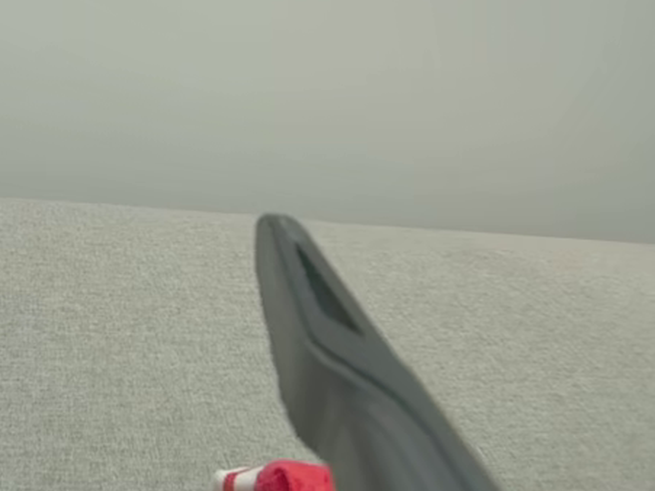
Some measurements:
foreground pick, pixel (2, 358) vs pixel (597, 60): pixel (2, 358)
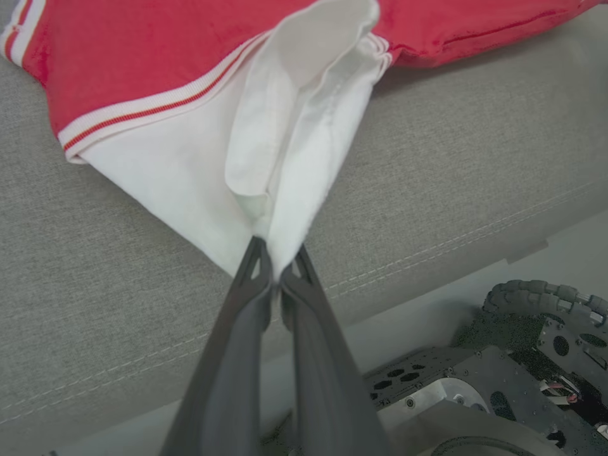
foreground pick, pixel (582, 416) vs pixel (170, 276): pixel (170, 276)
